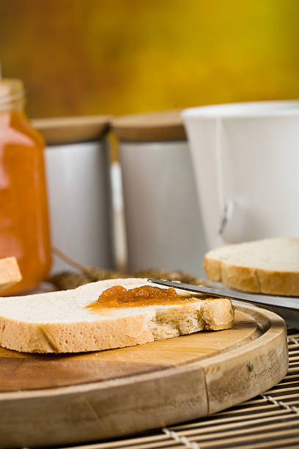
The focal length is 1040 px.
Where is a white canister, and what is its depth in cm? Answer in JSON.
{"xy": [160, 194], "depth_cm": 81.7}
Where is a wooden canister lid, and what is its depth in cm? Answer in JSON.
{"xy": [72, 128], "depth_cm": 82.8}
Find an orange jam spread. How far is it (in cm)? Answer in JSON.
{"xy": [137, 297], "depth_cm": 54.6}
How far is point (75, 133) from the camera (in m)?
0.833
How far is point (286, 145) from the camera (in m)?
0.697
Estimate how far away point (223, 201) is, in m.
0.735
